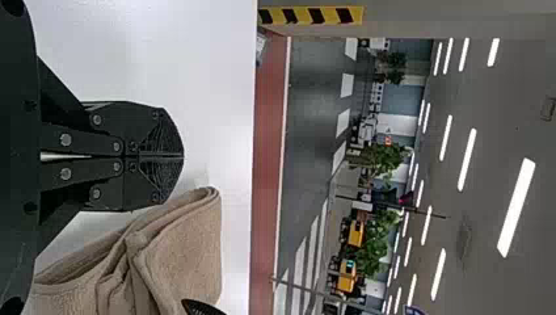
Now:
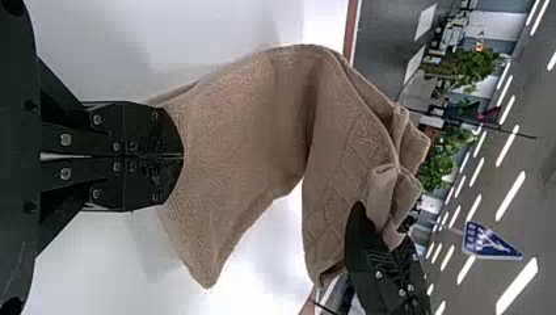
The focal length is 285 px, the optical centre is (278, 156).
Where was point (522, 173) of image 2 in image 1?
[443, 251]
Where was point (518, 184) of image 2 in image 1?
[442, 261]
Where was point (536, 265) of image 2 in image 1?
out of view
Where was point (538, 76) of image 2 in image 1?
[434, 166]
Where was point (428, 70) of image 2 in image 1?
[351, 161]
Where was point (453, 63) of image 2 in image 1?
[370, 155]
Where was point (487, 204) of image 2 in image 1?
[422, 282]
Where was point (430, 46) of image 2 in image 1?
[351, 141]
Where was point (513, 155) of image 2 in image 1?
[432, 234]
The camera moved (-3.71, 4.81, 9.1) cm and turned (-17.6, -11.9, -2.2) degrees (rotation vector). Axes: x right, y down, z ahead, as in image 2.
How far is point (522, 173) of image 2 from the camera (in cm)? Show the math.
Match in image 1: (443, 251)
Lens distortion: small
Without the rotation = (443, 251) rotated by (17.6, 11.9, 2.2) degrees = (518, 175)
Shift in x = 518 - 522 = -4 px, too small to triangulate
Depth by eye ≈ 570.3 cm
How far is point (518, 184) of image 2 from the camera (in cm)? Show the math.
Match in image 1: (442, 261)
Lens distortion: small
Without the rotation = (442, 261) rotated by (17.6, 11.9, 2.2) degrees = (514, 185)
Shift in x = 514 - 518 = -4 px, too small to triangulate
Depth by eye ≈ 569.3 cm
